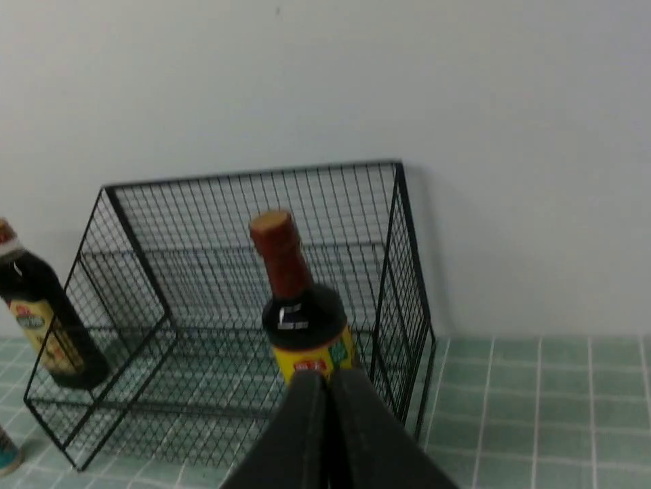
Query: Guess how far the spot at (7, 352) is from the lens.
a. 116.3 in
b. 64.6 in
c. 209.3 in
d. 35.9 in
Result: d
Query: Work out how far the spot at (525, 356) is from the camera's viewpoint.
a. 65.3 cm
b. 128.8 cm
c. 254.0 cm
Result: a
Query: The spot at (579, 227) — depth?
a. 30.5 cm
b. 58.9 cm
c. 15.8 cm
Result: b
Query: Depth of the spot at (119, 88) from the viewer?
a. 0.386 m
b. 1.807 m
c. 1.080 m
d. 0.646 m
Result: d
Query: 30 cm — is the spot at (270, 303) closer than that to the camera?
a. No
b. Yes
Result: a
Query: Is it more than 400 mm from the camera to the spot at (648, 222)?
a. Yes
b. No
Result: a
